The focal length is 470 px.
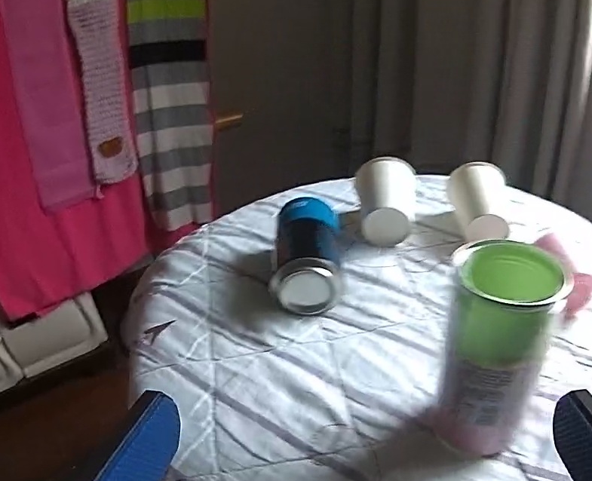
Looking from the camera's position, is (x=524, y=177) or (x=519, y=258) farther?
(x=524, y=177)

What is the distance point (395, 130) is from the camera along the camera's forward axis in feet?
4.256

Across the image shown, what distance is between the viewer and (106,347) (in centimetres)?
123.5

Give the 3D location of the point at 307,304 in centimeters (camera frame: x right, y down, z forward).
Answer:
(0.9, 5.4, 39.1)

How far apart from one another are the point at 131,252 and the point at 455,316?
104.0 centimetres

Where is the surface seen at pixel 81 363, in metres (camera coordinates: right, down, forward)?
(-0.628, 0.341, 1.207)

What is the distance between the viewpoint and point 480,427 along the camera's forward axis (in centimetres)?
24.9

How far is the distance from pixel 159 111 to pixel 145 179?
0.547ft

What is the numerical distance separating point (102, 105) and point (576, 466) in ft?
3.543

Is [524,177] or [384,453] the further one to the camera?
[524,177]

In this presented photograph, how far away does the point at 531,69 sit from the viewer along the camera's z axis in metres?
0.843

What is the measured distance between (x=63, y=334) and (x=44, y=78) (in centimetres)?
65.3

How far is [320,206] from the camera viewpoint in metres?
0.446

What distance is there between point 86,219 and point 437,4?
100.0 centimetres

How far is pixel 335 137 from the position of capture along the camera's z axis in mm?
1587

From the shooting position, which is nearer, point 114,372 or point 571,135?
point 571,135

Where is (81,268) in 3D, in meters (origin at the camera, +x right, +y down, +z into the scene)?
(-0.539, 0.062, 1.070)

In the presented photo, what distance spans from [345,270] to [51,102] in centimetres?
82.7

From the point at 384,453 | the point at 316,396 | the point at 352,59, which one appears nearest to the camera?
the point at 384,453

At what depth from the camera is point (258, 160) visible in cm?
156.6

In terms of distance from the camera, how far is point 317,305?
39.2cm

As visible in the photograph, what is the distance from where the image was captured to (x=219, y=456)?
279mm

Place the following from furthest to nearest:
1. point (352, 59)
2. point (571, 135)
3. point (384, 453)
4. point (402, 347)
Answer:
point (352, 59)
point (571, 135)
point (402, 347)
point (384, 453)
